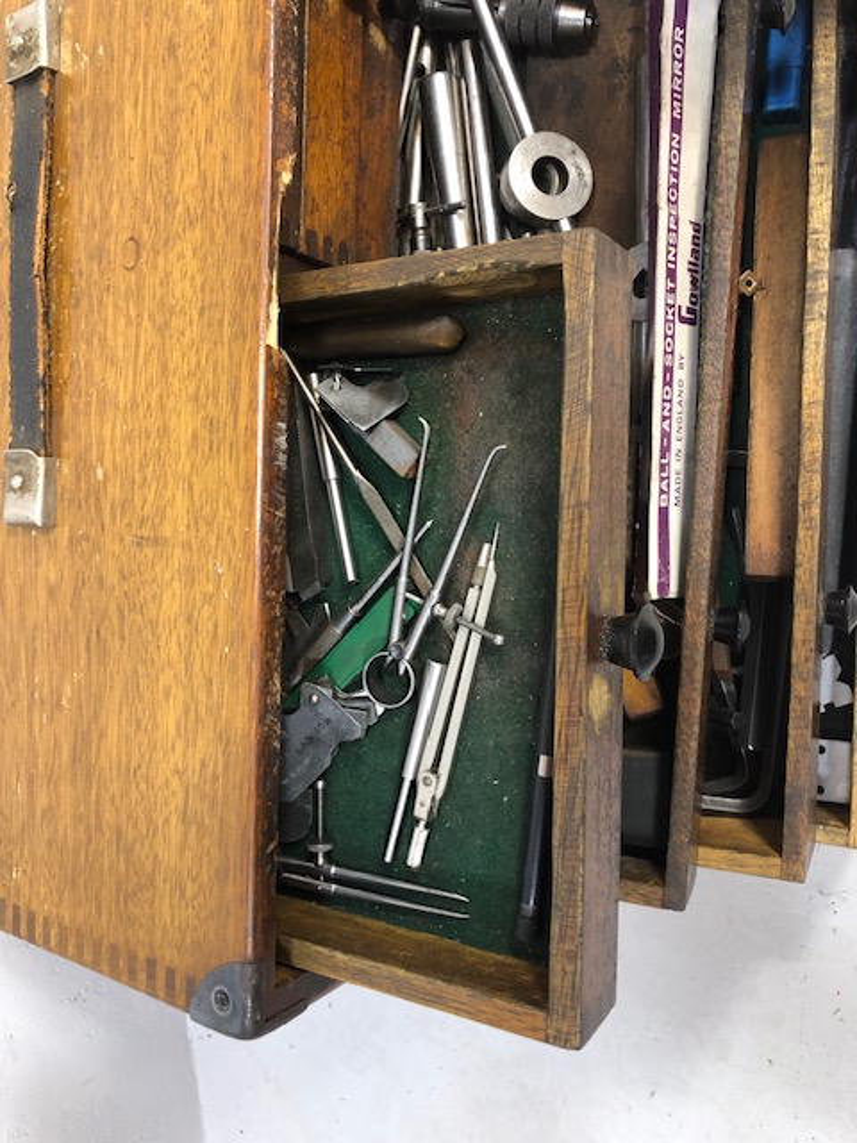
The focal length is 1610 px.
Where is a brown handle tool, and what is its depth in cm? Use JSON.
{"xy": [375, 338], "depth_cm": 49.8}
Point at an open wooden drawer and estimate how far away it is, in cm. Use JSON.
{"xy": [541, 524], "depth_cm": 48.7}
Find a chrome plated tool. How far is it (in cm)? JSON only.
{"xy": [454, 724], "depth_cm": 49.7}
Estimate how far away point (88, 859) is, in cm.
50.1
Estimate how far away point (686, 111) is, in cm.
49.0
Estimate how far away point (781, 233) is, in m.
0.510
